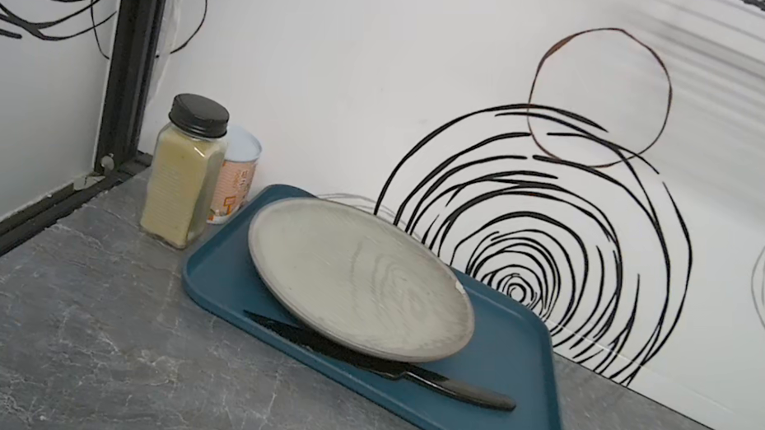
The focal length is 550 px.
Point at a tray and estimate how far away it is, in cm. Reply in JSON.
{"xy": [505, 360], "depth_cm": 47.6}
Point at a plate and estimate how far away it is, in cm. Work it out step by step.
Position in the image: (346, 268)
Endpoints: (252, 222), (469, 339)
Apparent span = √((469 − 252)² + (339 − 222)²) = 247 px
Physical span ≈ 19.8 cm
Distance from the camera = focal length × physical span / apparent span = 550 × 19.8 / 247 = 44.1 cm
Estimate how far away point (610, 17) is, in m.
0.470
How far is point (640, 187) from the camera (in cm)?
51.2
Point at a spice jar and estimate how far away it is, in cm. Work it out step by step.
Position in the image: (186, 161)
Endpoints: (165, 241), (204, 97)
Apparent span = √((204 − 165)² + (241 − 97)²) = 149 px
Physical span ≈ 10.9 cm
Distance from the camera = focal length × physical span / apparent span = 550 × 10.9 / 149 = 40.2 cm
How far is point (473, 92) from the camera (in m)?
0.517
